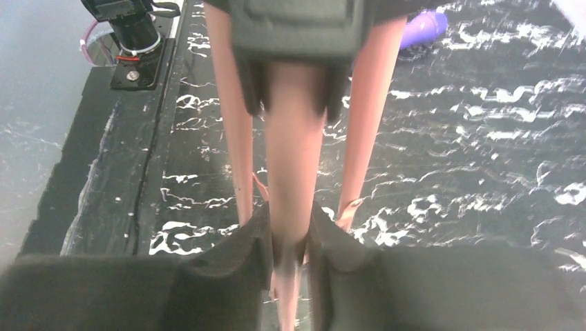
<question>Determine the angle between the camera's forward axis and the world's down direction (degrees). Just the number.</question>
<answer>30</answer>
